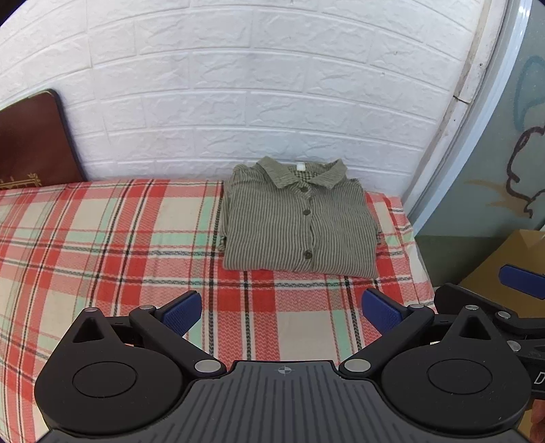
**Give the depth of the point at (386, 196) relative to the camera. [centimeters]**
49.9

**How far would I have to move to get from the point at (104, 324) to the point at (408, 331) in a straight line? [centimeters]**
10.8

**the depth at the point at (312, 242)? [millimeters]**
343

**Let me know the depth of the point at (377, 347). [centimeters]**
6.8

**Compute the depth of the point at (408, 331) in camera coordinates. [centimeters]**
7.5

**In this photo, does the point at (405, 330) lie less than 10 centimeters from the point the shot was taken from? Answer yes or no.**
yes

